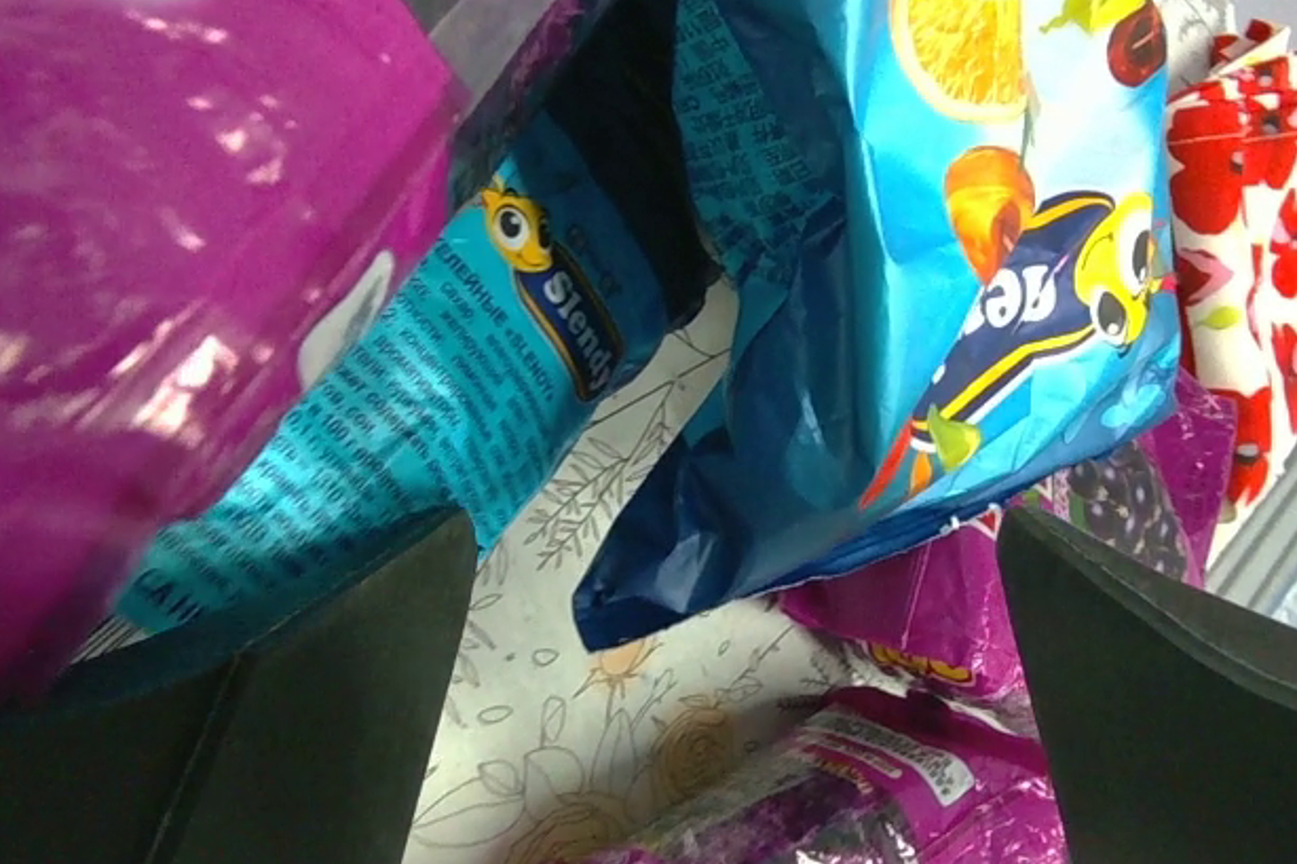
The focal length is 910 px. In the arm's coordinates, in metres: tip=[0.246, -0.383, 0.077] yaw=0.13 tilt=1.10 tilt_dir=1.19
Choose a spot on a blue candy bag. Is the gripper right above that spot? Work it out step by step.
Blue candy bag: at (917, 74)
Where the gripper would land: (738, 515)
Gap right in the picture ≈ -0.006 m (as if seen from straight overhead; perspective puts the point's pixel right of the landing spot)
Gap up in the picture ≈ 0.061 m
Picture right, in the arm's axes = (cos(yaw), sin(yaw)) = (cos(0.13), sin(0.13)) = (0.992, 0.130)
Picture up, in the arm's axes = (-sin(yaw), cos(yaw)) = (-0.130, 0.992)
Move = gap right · picture right + gap up · picture up = -0.006 · (0.992, 0.130) + 0.061 · (-0.130, 0.992) = (-0.014, 0.060) m
Goal = tip + move = (0.246, -0.383) + (-0.014, 0.060) = (0.232, -0.323) m
Length of the move = √((-0.014)² + 0.060²) = 0.062 m
Lined up (within 0.02 m)? 0.062 ≥ 0.02, so no
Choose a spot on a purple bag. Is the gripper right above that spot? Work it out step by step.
Purple bag: at (894, 808)
Where the gripper would land: (738, 515)
Gap right in the picture ≈ 0.057 m
Gap up in the picture ≈ -0.068 m
Picture right, in the arm's axes = (cos(yaw), sin(yaw)) = (cos(0.13), sin(0.13)) = (0.992, 0.130)
Picture up, in the arm's axes = (-sin(yaw), cos(yaw)) = (-0.130, 0.992)
Move = gap right · picture right + gap up · picture up = 0.057 · (0.992, 0.130) + (-0.068) · (-0.130, 0.992) = (0.065, -0.060) m
Goal = tip + move = (0.246, -0.383) + (0.065, -0.060) = (0.311, -0.443) m
Length of the move = √(0.065² + (-0.060)²) = 0.088 m
Lined up (within 0.02 m)? 0.088 ≥ 0.02, so no
